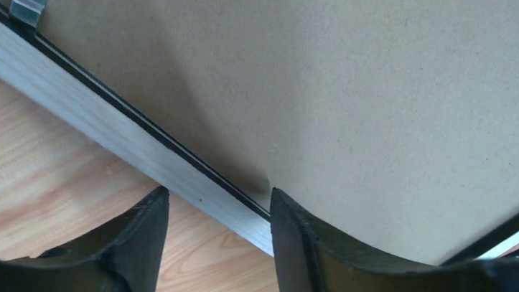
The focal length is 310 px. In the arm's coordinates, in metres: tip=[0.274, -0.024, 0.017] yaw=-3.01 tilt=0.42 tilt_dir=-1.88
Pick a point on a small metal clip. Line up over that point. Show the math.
Small metal clip: at (29, 1)
Going straight down, the gripper lands at: (218, 191)
Error right in the picture ≈ -0.063 m
Error up in the picture ≈ 0.083 m
Picture right, in the arm's axes = (cos(yaw), sin(yaw)) = (cos(-3.01), sin(-3.01)) = (-0.991, -0.131)
Picture up, in the arm's axes = (-sin(yaw), cos(yaw)) = (0.131, -0.991)
Move = error right · picture right + error up · picture up = -0.063 · (-0.991, -0.131) + 0.083 · (0.131, -0.991) = (0.073, -0.074) m
New position = tip + move = (0.274, -0.024) + (0.073, -0.074) = (0.347, -0.098) m
Length of the move = √(0.073² + (-0.074)²) = 0.104 m
Lined up to begin with (within 0.02 m)? 0.104 ≥ 0.02, so no
